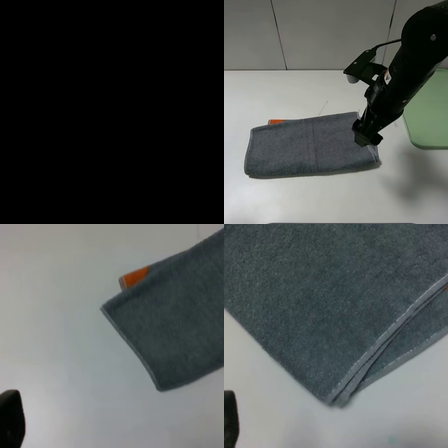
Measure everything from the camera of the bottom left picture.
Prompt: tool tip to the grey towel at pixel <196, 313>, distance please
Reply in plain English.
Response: That's about 0.259 m.

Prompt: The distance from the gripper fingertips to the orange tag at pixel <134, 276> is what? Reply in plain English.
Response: The fingertips are 0.275 m from the orange tag at pixel <134, 276>.

